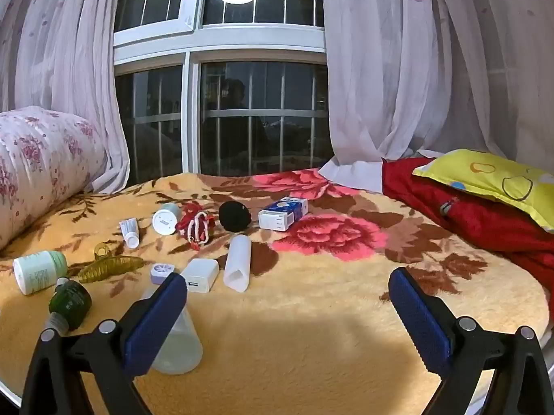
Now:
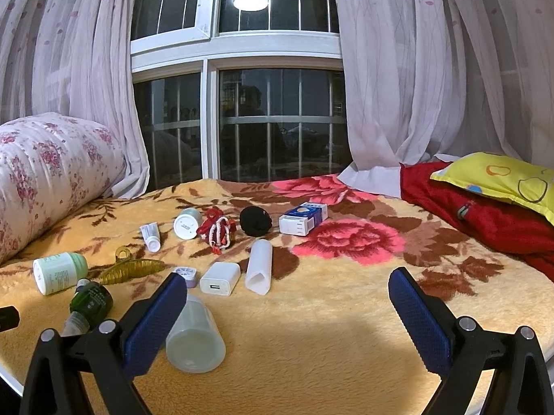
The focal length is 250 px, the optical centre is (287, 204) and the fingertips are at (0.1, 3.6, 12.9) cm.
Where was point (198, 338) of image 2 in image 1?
[175, 339]
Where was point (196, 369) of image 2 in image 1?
[173, 370]
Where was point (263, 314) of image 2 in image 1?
[242, 311]
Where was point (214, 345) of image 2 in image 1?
[191, 346]
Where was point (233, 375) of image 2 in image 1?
[212, 376]
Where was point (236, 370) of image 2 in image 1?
[215, 371]
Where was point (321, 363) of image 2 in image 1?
[301, 363]
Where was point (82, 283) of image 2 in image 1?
[61, 282]
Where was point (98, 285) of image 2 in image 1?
[76, 284]
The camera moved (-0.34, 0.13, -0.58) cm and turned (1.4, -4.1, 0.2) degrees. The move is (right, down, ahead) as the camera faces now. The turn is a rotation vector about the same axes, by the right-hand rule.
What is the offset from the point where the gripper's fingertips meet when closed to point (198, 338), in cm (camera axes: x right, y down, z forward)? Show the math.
Match in image 1: (175, 339)
Lens distortion: too large to triangulate
Estimated depth: about 13.6 cm
Right of the camera: about -5.7 cm
Down from the camera: about 8.6 cm
Offset = (right, down, depth) - fingertips = (-5.7, 8.6, 13.6) - (0.1, 3.6, 12.9) = (-5.8, 5.0, 0.7) cm
Would closing now pinch that exact spot? no
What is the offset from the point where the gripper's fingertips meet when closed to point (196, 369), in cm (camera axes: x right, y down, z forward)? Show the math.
Match in image 1: (173, 370)
Lens distortion: too large to triangulate
Estimated depth: about 13.6 cm
Right of the camera: about -6.3 cm
Down from the camera: about 11.3 cm
Offset = (right, down, depth) - fingertips = (-6.3, 11.3, 13.6) - (0.1, 3.6, 12.9) = (-6.4, 7.7, 0.7) cm
Would closing now pinch that exact spot? no
